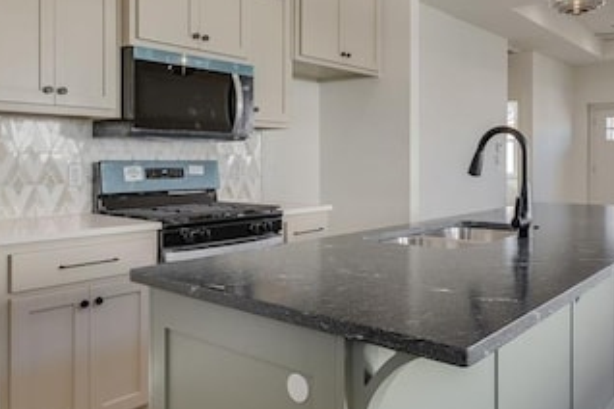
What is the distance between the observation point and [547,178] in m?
7.98

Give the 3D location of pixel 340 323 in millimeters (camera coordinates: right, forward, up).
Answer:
(60, 989, -197)

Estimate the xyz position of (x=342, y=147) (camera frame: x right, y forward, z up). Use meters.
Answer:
(0.28, 4.35, 0.43)

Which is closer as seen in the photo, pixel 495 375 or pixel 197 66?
pixel 495 375

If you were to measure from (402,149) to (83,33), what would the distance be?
2.23 m

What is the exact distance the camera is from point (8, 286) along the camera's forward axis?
2.19m

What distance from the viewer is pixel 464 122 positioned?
236 inches

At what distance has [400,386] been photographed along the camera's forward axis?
3.93 feet

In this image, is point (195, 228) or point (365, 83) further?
point (365, 83)

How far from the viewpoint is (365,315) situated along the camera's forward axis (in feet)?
3.35

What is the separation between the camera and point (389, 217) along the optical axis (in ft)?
13.8

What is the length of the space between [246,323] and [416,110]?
3160 millimetres

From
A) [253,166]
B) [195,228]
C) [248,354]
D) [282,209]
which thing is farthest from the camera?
[253,166]

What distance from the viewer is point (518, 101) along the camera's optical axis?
7606mm

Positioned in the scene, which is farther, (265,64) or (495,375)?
(265,64)

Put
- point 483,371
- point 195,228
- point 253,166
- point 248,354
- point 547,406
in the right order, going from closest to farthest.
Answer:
point 248,354, point 483,371, point 547,406, point 195,228, point 253,166

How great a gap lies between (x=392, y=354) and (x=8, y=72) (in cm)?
209

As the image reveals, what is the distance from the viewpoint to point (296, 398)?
1.12 metres

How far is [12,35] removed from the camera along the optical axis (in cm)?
244

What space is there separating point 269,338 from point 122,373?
1566 millimetres

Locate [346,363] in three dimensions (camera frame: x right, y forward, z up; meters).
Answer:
(0.07, 1.02, -0.27)

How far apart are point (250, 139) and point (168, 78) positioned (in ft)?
3.11

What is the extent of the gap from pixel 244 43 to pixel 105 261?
1.42 metres
